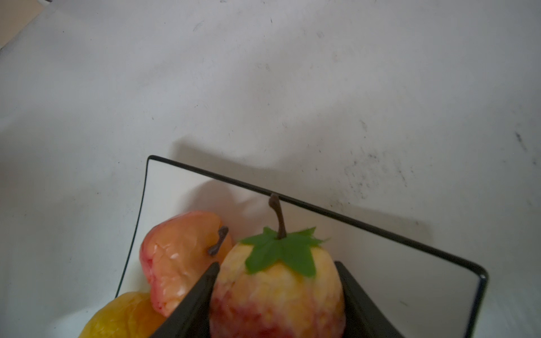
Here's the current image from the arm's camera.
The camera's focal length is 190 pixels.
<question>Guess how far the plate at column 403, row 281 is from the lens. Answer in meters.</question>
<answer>0.096</answer>
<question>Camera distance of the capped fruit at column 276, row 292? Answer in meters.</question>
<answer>0.065</answer>
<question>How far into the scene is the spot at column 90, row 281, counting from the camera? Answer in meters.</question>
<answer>0.186</answer>
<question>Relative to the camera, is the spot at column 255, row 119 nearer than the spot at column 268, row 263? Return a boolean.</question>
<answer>false</answer>
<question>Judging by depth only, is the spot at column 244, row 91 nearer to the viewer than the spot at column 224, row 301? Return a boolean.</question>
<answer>false</answer>
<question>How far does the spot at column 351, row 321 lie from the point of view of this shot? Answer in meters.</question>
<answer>0.069</answer>
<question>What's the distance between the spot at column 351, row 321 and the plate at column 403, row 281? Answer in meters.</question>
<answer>0.046</answer>
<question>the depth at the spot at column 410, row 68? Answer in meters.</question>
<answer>0.128</answer>
